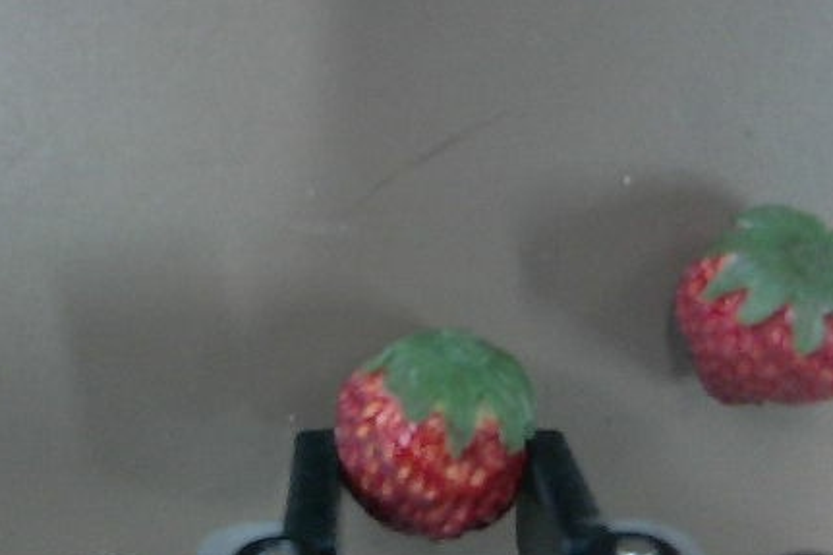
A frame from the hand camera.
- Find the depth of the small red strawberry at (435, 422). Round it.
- about 5 inches
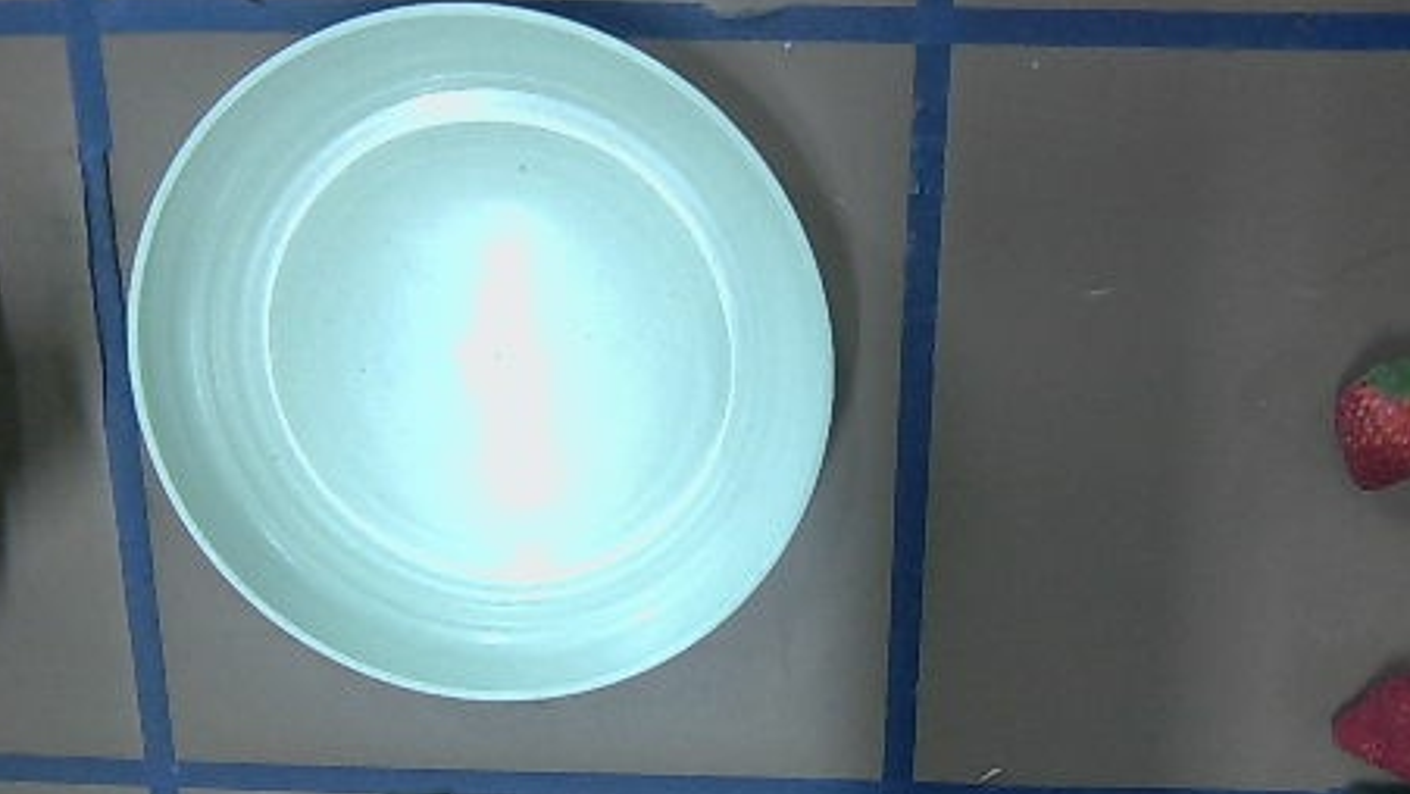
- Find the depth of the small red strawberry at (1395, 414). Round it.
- about 16 inches
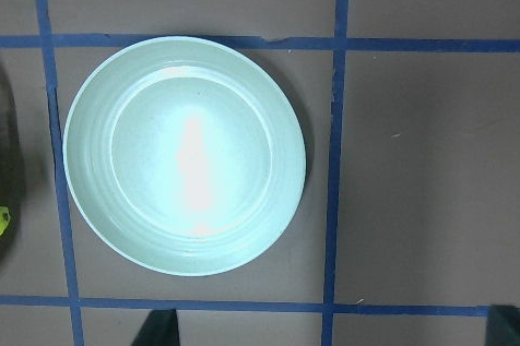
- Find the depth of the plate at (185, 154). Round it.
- about 17 inches
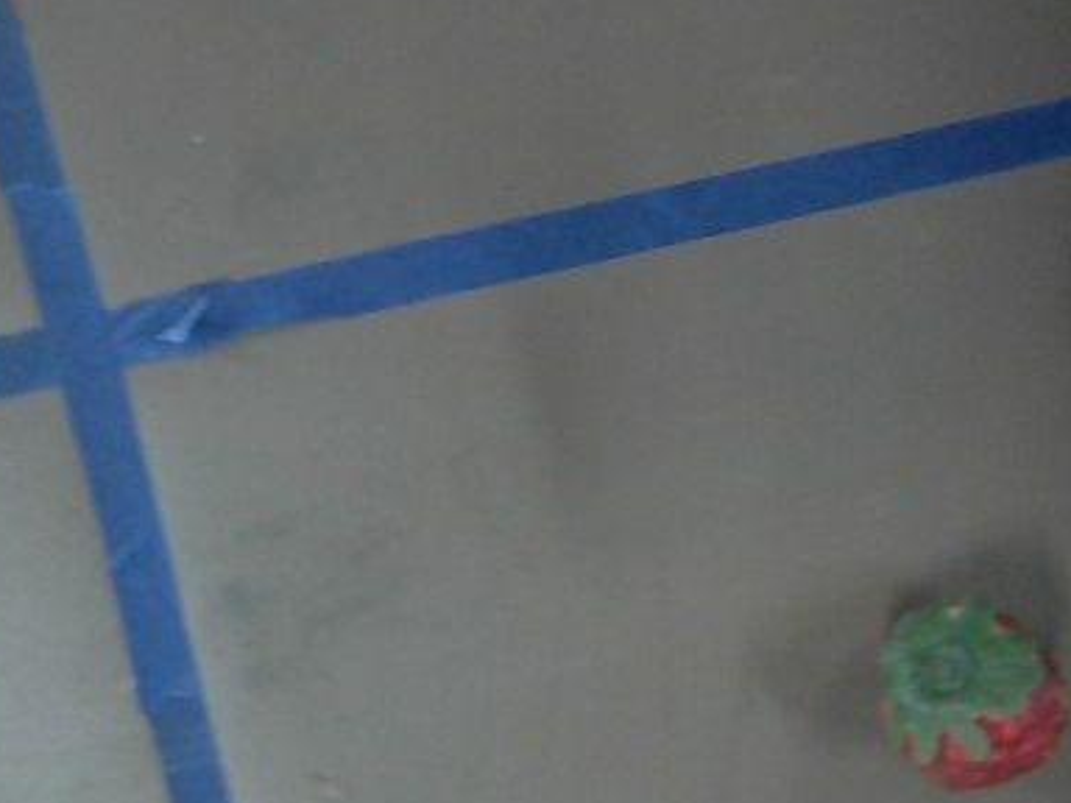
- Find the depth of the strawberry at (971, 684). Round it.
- about 8 inches
